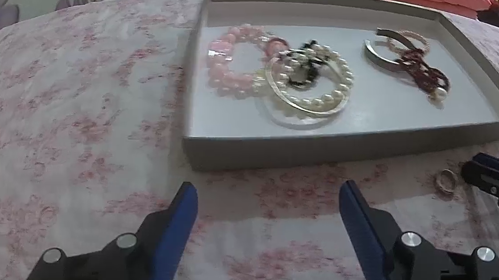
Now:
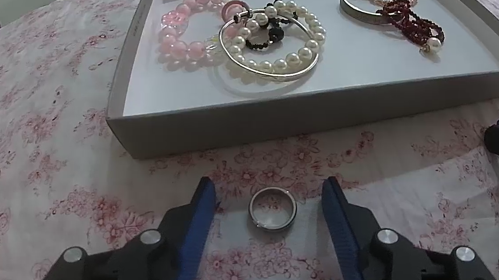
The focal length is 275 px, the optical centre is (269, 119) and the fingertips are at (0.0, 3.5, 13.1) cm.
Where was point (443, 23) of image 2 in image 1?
[450, 72]
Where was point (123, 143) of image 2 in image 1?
[190, 157]
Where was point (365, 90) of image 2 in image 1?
[385, 134]
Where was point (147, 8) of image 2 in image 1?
[199, 34]
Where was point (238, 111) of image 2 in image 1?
[286, 142]
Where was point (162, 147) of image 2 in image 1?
[223, 164]
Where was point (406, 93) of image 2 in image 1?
[416, 138]
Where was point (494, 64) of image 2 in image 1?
[490, 112]
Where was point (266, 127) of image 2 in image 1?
[310, 156]
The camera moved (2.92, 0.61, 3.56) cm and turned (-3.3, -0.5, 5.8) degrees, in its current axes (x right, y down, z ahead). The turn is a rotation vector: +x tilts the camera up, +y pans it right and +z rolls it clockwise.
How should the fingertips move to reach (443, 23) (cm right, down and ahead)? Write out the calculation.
Match in image 1: (450, 72)
Lens distortion: too large to triangulate
Estimated depth ≈ 23.3 cm
Right of the camera ≈ 18.3 cm
Down from the camera ≈ -10.1 cm
From the fingertips = (right, down, depth) - fingertips = (18.3, -10.1, 23.3) - (0.0, 3.5, 13.1) = (18.3, -13.6, 10.2) cm
Is that point where the fingertips would close? no
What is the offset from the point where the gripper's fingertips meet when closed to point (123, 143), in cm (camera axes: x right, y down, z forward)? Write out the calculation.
Match in image 1: (190, 157)
Lens distortion: too large to triangulate
Estimated depth ≈ 12.3 cm
Right of the camera ≈ -7.3 cm
Down from the camera ≈ 1.2 cm
From the fingertips = (right, down, depth) - fingertips = (-7.3, 1.2, 12.3) - (0.0, 3.5, 13.1) = (-7.3, -2.3, -0.8) cm
Is that point where the fingertips would close? no
